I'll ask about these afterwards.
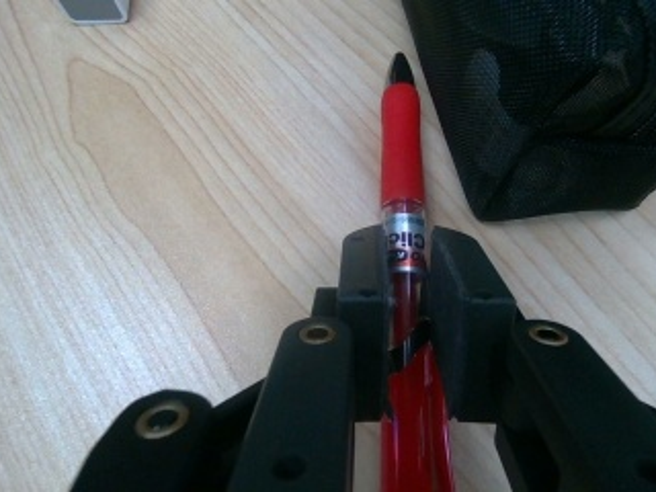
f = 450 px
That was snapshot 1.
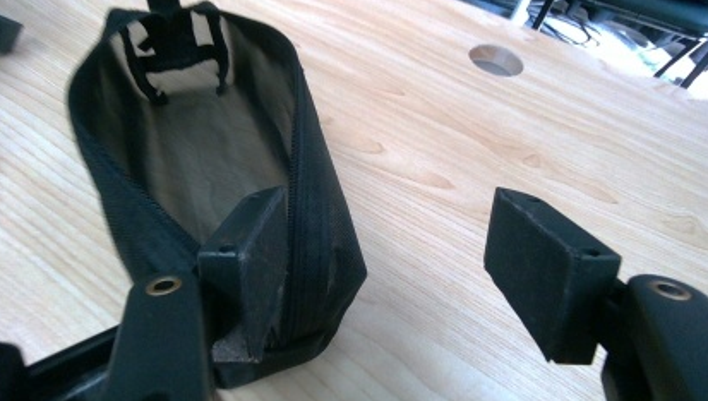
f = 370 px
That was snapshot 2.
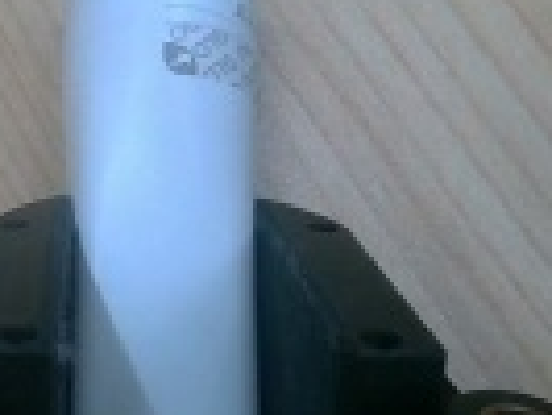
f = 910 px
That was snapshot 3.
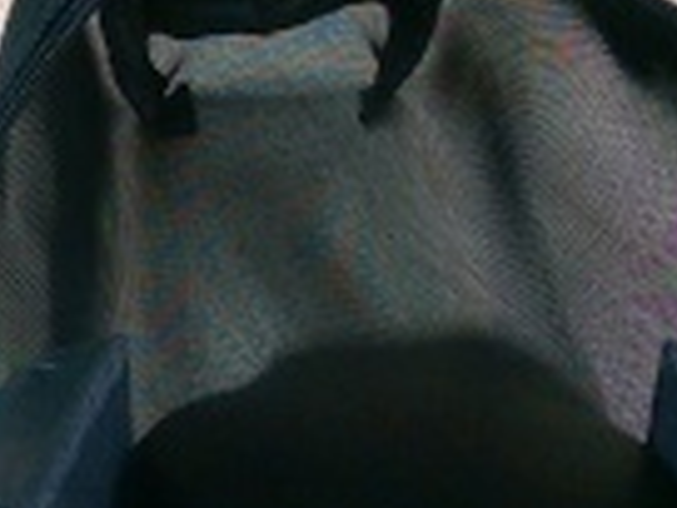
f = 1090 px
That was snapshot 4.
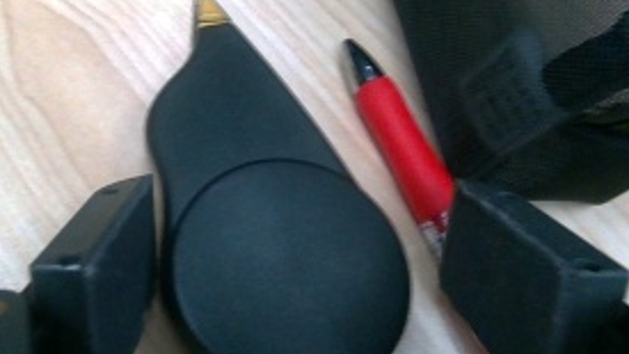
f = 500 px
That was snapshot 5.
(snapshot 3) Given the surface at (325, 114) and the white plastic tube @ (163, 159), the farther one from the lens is the surface at (325, 114).
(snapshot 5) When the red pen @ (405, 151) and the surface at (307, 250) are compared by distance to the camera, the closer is the surface at (307, 250).
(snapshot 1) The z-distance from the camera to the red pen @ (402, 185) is 94 mm.
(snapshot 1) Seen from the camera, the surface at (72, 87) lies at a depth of 145 mm.
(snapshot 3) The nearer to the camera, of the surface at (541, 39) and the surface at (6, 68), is the surface at (6, 68).
